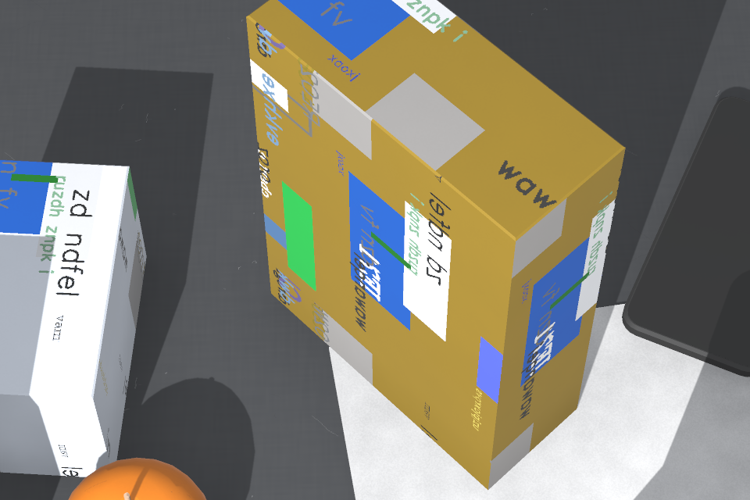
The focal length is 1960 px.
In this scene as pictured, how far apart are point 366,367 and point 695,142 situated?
0.712ft

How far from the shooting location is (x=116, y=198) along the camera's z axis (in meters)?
0.882

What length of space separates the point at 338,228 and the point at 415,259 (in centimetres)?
5.3

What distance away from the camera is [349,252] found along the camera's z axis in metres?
0.837

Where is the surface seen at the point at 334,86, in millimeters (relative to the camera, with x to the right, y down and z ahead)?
(-15, -62, 747)

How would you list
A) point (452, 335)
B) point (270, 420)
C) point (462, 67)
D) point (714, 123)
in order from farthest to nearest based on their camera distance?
point (714, 123) → point (270, 420) → point (452, 335) → point (462, 67)

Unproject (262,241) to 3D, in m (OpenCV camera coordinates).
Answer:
(-0.055, -0.004, 0.964)

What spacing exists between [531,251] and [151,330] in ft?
0.879

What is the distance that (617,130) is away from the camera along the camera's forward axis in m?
1.000

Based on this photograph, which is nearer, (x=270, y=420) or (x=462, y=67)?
(x=462, y=67)

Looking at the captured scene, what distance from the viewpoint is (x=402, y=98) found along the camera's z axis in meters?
0.744

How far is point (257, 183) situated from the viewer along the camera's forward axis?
3.223 feet

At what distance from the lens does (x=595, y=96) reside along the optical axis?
101.1cm

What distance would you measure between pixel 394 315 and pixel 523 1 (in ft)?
0.875

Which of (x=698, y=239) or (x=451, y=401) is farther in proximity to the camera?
(x=698, y=239)

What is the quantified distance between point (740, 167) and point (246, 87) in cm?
25.5

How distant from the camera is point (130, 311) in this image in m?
0.919

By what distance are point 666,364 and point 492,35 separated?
0.212 metres

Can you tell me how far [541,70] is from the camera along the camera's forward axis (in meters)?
1.020

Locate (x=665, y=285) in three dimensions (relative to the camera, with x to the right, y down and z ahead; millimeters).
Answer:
(139, 17, 938)

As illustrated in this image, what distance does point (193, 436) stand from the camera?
2.977 feet

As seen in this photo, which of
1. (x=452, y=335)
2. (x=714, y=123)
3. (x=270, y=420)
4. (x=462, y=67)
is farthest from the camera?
(x=714, y=123)
